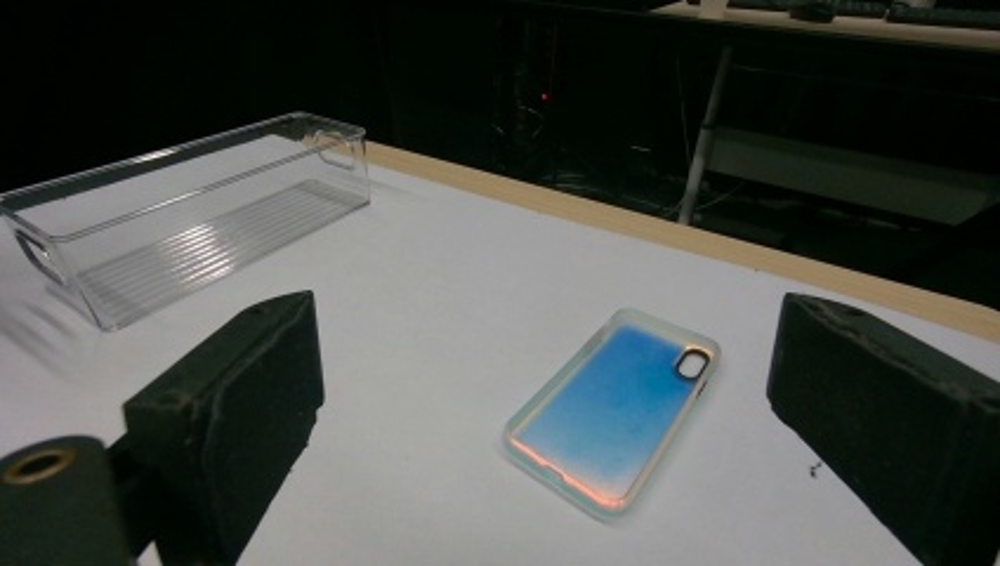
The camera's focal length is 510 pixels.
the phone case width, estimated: 75 millimetres
